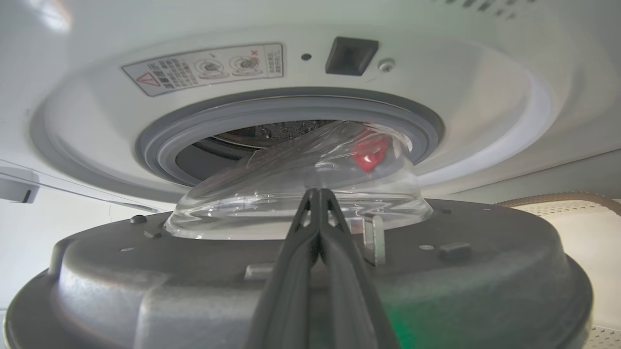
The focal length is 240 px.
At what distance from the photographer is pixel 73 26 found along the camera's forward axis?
0.234ft

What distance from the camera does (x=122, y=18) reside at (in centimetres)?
7.2

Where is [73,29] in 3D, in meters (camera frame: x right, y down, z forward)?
(-0.077, -0.054, 0.072)

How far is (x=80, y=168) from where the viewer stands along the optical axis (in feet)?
0.66

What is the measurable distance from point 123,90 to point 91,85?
12 millimetres

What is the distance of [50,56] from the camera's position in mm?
82

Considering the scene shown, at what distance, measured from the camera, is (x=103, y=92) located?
0.364 ft

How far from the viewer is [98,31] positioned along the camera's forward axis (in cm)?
7.5

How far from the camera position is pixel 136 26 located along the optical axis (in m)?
0.08

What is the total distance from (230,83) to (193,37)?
3.4 cm

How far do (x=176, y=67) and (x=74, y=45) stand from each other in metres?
0.03

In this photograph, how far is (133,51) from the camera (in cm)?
8.8

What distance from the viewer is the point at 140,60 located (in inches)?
3.70

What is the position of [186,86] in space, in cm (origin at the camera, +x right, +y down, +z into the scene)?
(-6.2, -5.4, 11.7)

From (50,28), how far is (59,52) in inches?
0.46

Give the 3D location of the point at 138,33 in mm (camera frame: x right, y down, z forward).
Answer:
(-59, -56, 80)
